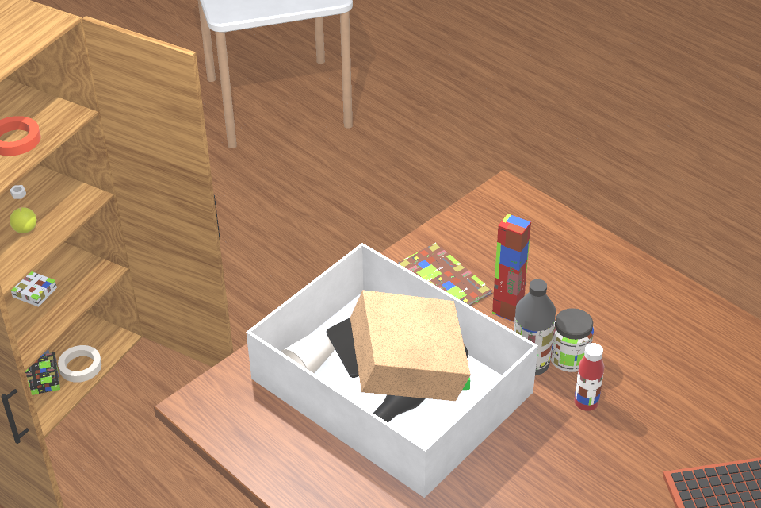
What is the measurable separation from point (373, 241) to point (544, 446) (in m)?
1.66

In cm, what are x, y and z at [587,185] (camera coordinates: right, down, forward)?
(63.3, -20.9, 397.4)

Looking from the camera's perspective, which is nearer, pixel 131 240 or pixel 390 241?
pixel 131 240

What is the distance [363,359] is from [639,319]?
1.897 feet

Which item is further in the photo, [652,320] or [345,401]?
[652,320]

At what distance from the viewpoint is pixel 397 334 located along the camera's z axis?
2.15 metres

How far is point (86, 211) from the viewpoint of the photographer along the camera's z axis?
3.13 meters

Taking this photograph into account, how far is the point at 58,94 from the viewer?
3.05 metres

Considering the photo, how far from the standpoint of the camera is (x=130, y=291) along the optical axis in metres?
3.41

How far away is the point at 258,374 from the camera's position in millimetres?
2295

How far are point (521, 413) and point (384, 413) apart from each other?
0.24 metres

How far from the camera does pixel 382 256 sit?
2377 millimetres

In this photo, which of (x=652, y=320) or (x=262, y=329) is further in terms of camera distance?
(x=652, y=320)

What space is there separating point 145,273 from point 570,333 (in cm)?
141.6

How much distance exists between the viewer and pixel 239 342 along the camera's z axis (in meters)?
3.50

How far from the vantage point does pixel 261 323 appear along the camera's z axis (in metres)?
2.25

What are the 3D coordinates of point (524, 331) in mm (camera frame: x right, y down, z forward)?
(249, 134, 2253)
